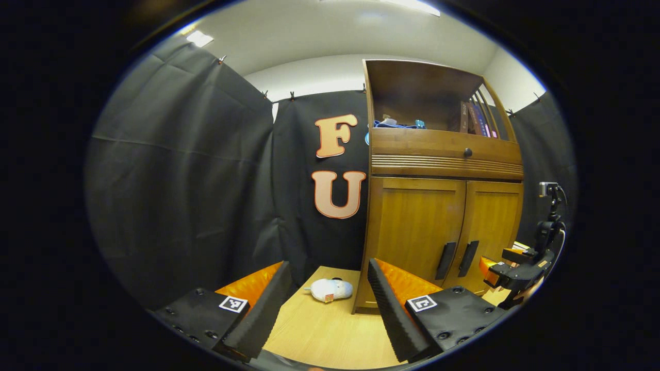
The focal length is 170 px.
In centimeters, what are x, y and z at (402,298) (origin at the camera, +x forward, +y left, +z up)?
(7.6, -4.6, -8.2)

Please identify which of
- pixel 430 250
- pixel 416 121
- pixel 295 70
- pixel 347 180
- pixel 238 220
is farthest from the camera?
pixel 295 70

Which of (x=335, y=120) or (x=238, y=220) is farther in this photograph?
(x=335, y=120)

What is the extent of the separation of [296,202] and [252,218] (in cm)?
32.3

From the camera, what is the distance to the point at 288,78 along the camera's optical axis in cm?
120.3

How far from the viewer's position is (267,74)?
1272 millimetres

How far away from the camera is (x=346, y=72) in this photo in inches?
42.86

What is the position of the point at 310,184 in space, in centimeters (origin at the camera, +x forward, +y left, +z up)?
(106.8, 13.2, 1.7)

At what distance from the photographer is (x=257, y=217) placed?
3.079 feet

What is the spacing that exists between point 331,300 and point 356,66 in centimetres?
184.9

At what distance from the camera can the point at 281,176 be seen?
1.097 metres

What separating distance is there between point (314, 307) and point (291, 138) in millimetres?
1182

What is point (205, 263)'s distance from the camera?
0.506 meters

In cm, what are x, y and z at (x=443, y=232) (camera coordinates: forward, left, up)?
(37.7, -32.3, -14.9)

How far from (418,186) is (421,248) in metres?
0.207

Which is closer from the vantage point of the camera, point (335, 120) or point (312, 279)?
point (312, 279)

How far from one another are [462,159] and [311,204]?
89.7 centimetres

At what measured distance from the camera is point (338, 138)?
1.020m

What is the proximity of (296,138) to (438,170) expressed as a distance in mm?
985

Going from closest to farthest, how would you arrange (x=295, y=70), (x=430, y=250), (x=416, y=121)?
1. (x=430, y=250)
2. (x=416, y=121)
3. (x=295, y=70)

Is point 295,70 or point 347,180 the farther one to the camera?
point 295,70

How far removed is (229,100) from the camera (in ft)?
2.218

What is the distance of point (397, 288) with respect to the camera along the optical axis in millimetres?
90
